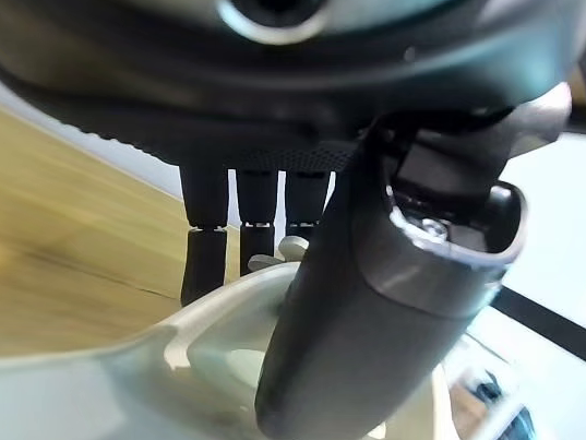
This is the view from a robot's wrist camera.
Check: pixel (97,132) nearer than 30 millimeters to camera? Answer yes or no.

No.

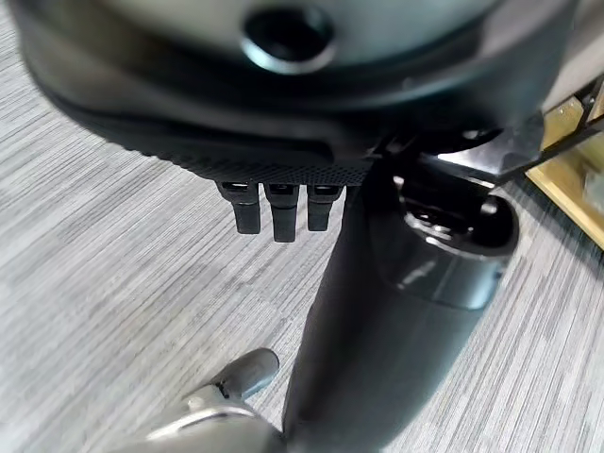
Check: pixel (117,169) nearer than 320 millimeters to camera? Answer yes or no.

No.

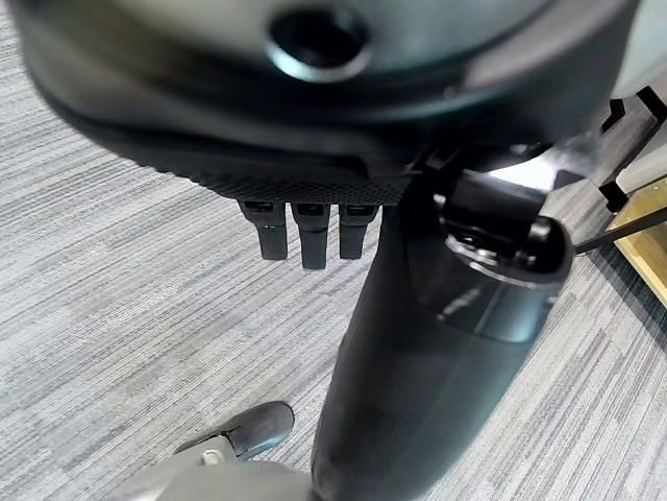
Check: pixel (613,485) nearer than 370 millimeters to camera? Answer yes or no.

No.

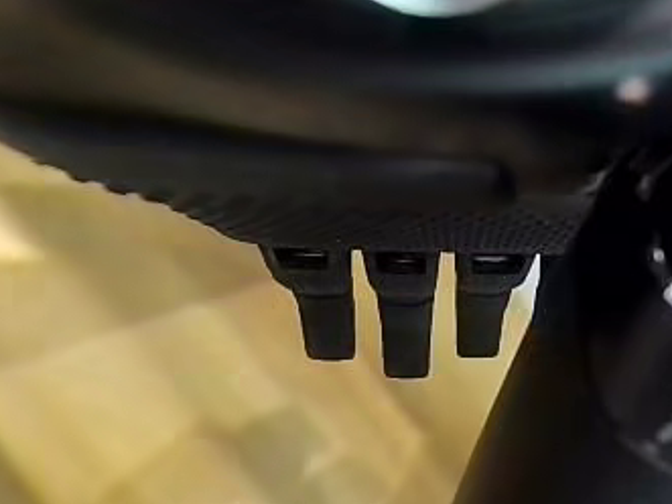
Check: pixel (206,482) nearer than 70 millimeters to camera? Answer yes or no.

No.

